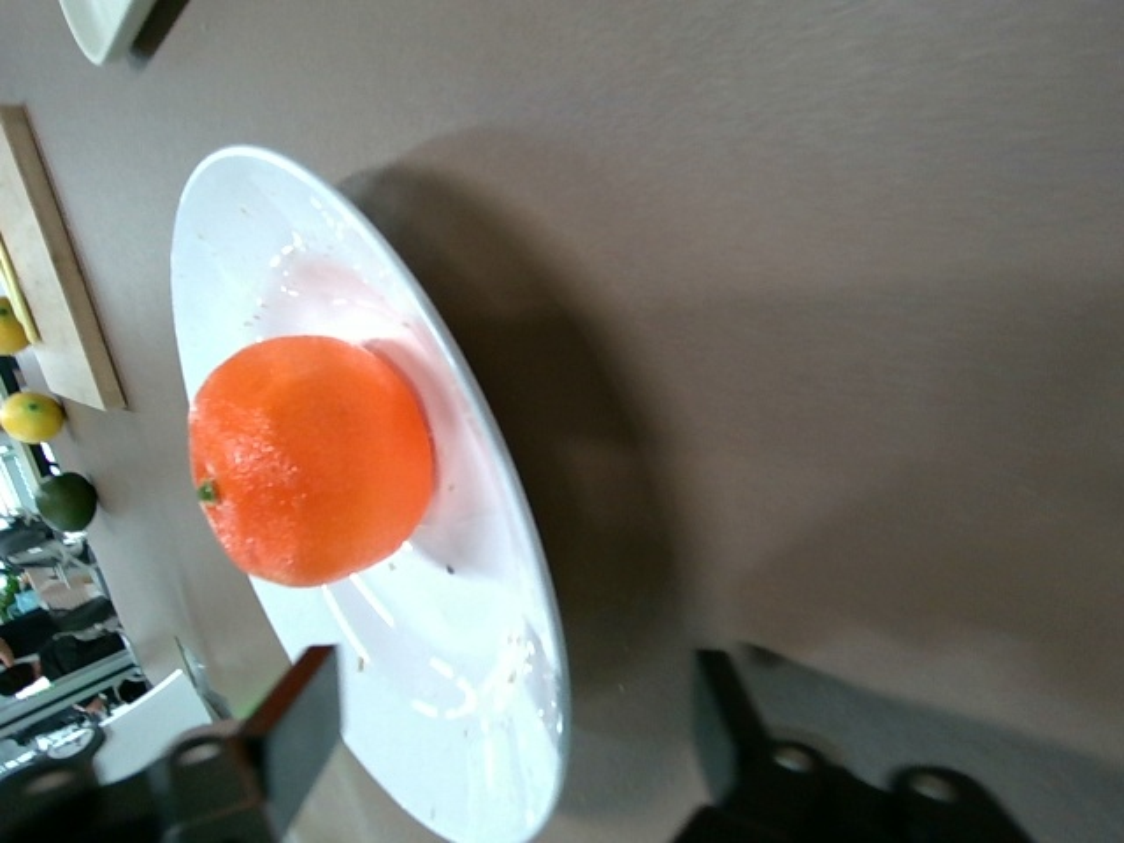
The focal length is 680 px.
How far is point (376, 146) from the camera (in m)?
0.19
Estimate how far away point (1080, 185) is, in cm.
8.2
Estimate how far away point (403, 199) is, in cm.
18.6
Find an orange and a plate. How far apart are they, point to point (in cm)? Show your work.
Orange: pixel (306, 425), depth: about 17.5 cm
Plate: pixel (446, 631), depth: about 22.9 cm
Difference across the image: about 7.4 cm
Depth difference = 22.9 - 17.5 = 5.4 cm
Total distance = sqrt(difference across the image^2 + depth difference^2) = sqrt(7.4^2 + 5.4^2) = 9.2 cm
